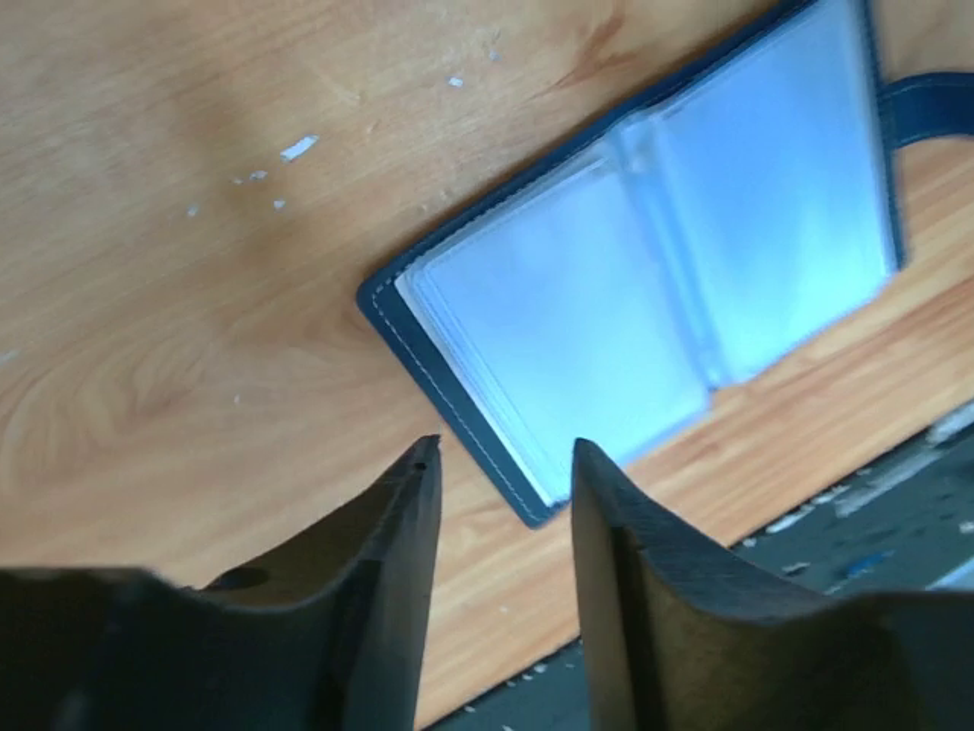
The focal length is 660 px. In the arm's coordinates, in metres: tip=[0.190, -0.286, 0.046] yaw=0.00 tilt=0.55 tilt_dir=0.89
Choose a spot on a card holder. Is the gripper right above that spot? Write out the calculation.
Card holder: at (690, 239)
Where the gripper would land: (458, 379)
Error right in the picture ~ 0.067 m
Error up in the picture ~ 0.034 m
Picture right, in the arm's axes = (cos(yaw), sin(yaw)) = (cos(0.00), sin(0.00)) = (1.000, 0.000)
Picture up, in the arm's axes = (-sin(yaw), cos(yaw)) = (0.000, 1.000)
Move = error right * picture right + error up * picture up = 0.067 * (1.000, 0.000) + 0.034 * (0.000, 1.000) = (0.067, 0.034) m
Target = tip + move = (0.190, -0.286) + (0.067, 0.034) = (0.257, -0.252) m
Length of the move = sqrt(0.067**2 + 0.034**2) = 0.075 m
Lined up (within 0.02 m)? 0.075 >= 0.02, so no
